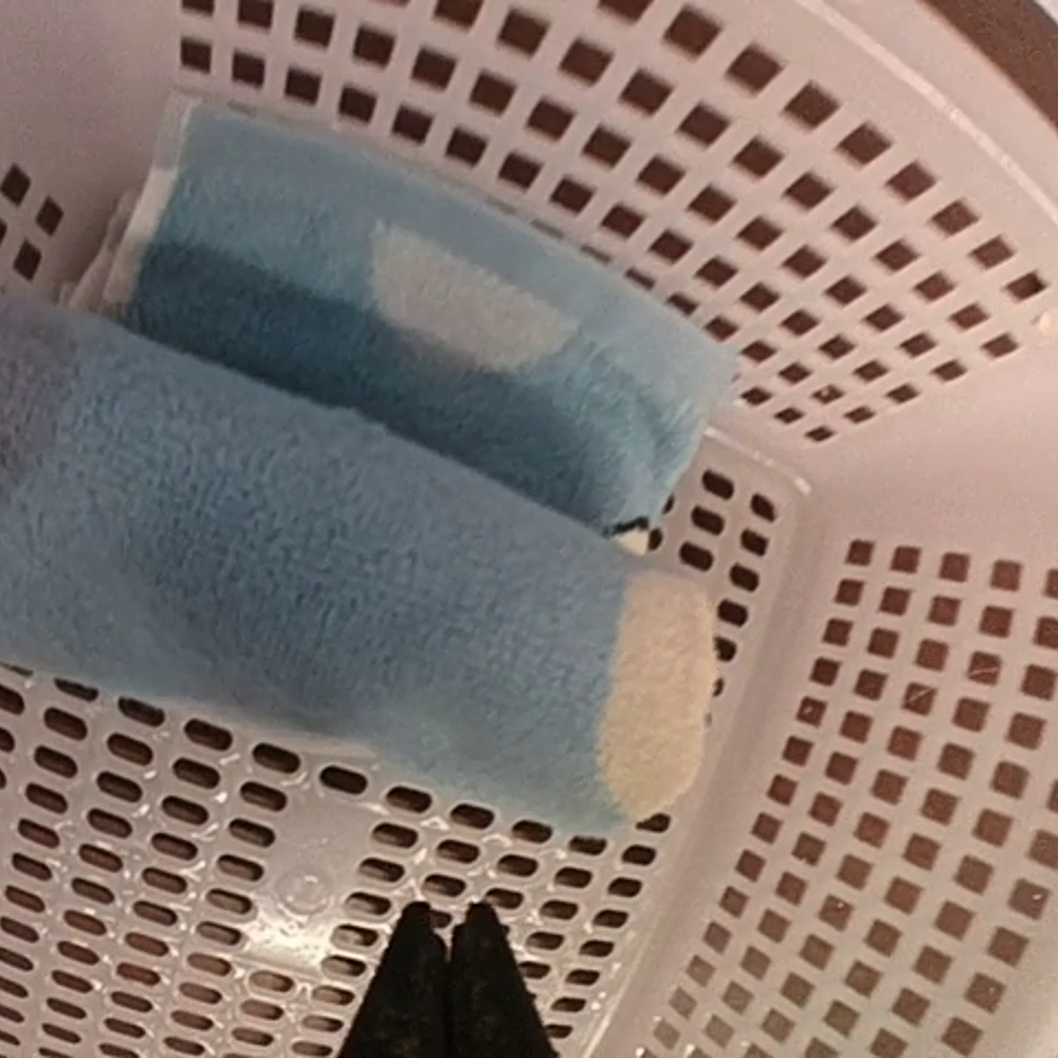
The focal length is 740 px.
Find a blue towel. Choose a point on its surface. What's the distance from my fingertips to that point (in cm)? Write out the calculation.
Where the fingertips would meet: pixel (448, 933), depth ~ 9.3 cm
Blue towel: pixel (124, 516), depth ~ 9.1 cm
Forward = object depth - fingertip depth = 9.1 - 9.3 = -0.2 cm
Right of the fingertips ~ -4.2 cm
Down from the fingertips ~ -5.7 cm
Straight-line distance = sqrt(forward**2 + right**2 + down**2) = sqrt((-0.2)**2 + (-4.2)**2 + (-5.7)**2) = 7.1 cm
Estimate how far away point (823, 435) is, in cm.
16.2
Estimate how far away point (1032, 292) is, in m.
0.10
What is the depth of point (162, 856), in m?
0.15
